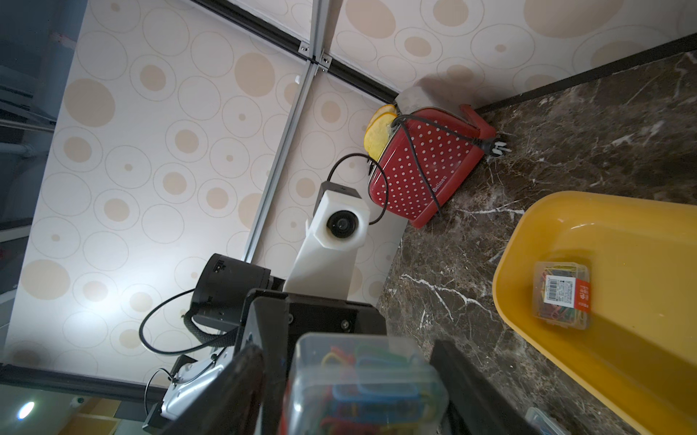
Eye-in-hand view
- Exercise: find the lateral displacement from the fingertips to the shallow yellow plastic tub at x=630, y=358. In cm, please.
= 27.6 right
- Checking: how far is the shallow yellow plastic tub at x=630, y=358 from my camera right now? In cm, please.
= 23.8
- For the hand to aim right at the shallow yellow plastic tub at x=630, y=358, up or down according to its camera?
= down
